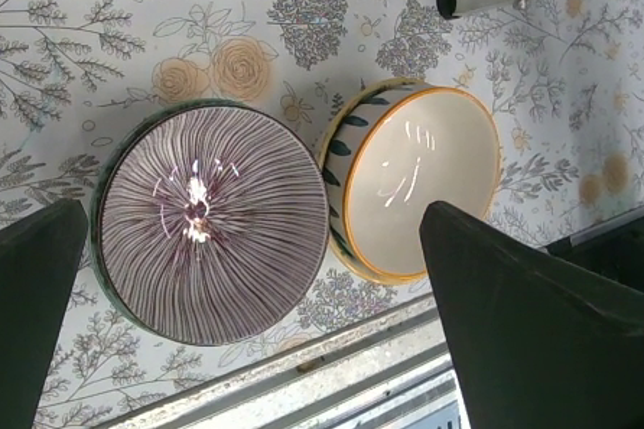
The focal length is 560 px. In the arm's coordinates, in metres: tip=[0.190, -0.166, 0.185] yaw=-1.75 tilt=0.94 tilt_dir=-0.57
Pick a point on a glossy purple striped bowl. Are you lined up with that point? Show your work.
Glossy purple striped bowl: pixel (211, 208)
Where the gripper would land if it went straight down: (131, 170)
Offset right in the image ≈ 0.051 m
Offset up in the image ≈ -0.024 m
Image right, in the arm's axes = (cos(yaw), sin(yaw)) = (cos(-1.75), sin(-1.75)) = (-0.178, -0.984)
Image up, in the arm's axes = (-sin(yaw), cos(yaw)) = (0.984, -0.178)
Move = offset right × image right + offset up × image up = 0.051 × (-0.178, -0.984) + (-0.024) × (0.984, -0.178) = (-0.033, -0.046) m
New position = tip + move = (0.190, -0.166) + (-0.033, -0.046) = (0.157, -0.212) m
Length of the move = √((-0.033)² + (-0.046)²) = 0.057 m
Lined up (within 0.02 m)? 0.057 ≥ 0.02, so no
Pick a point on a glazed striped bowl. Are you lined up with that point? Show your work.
Glazed striped bowl: pixel (410, 146)
Where the gripper would land if it went straight down: (131, 170)
Offset right in the image ≈ 0.173 m
Offset up in the image ≈ 0.008 m
Image right, in the arm's axes = (cos(yaw), sin(yaw)) = (cos(-1.75), sin(-1.75)) = (-0.178, -0.984)
Image up, in the arm's axes = (-sin(yaw), cos(yaw)) = (0.984, -0.178)
Move = offset right × image right + offset up × image up = 0.173 × (-0.178, -0.984) + 0.008 × (0.984, -0.178) = (-0.023, -0.172) m
New position = tip + move = (0.190, -0.166) + (-0.023, -0.172) = (0.167, -0.338) m
Length of the move = √((-0.023)² + (-0.172)²) = 0.174 m
Lined up (within 0.02 m)? 0.174 ≥ 0.02, so no
